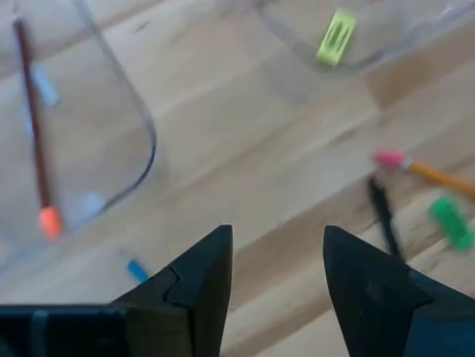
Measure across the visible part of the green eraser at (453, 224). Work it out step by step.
Physical span ≈ 5.2 cm
Opposite edges: (437, 201), (469, 247)
Apparent span = sqrt((469 - 437)^2 + (247 - 201)^2) = 56 px
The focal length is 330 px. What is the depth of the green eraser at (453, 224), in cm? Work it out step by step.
Depth = focal length * physical span / apparent span = 330 * 5.2 / 56 = 30.6 cm
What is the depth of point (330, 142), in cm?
30.2
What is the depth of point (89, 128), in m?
0.282
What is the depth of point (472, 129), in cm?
31.6
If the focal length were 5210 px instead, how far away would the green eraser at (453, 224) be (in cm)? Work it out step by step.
Depth = focal length * physical span / apparent span = 5210 * 5.2 / 56 = 483.8 cm
